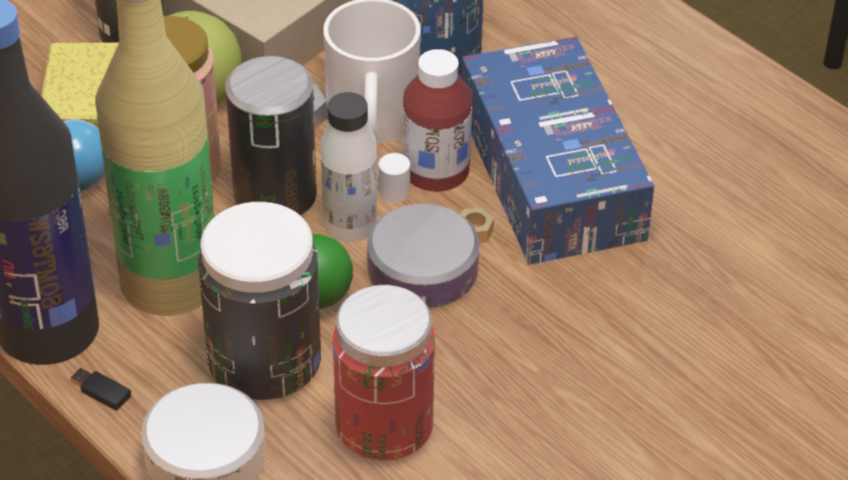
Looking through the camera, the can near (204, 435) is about 145 cm away.
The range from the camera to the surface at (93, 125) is 165 cm.
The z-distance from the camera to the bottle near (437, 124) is 162 cm.
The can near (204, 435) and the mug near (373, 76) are 35 cm apart.
